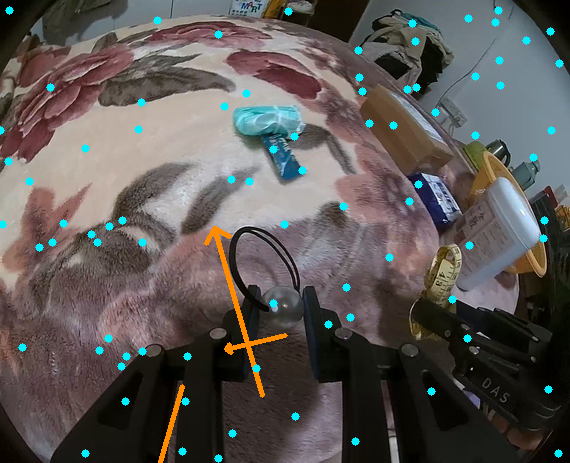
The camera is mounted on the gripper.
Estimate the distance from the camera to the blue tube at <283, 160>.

Roughly 8.7 in.

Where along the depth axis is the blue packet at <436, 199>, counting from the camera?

About 10.7 in.

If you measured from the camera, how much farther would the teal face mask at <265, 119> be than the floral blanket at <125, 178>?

It's 1.5 in farther away.

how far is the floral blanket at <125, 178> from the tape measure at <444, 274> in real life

11.5 in or so.

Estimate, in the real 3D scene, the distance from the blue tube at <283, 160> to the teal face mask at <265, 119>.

Approximately 2.0 in.

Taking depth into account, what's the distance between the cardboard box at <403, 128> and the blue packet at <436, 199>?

~4.9 in

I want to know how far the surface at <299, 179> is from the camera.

That's 9.2 in.

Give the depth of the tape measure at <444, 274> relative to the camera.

I'd estimate 4.7 in.

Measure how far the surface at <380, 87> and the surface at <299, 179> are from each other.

That's roughly 10.7 in.

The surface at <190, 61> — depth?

It's about 12.1 in away.

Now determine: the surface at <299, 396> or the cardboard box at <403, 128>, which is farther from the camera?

The cardboard box at <403, 128>, it's more distant.

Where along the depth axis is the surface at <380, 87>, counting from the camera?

11.9 in, roughly.

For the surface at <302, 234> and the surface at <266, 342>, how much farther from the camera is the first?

About 1.8 in.

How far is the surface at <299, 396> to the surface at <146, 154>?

I'd say 10.9 in.

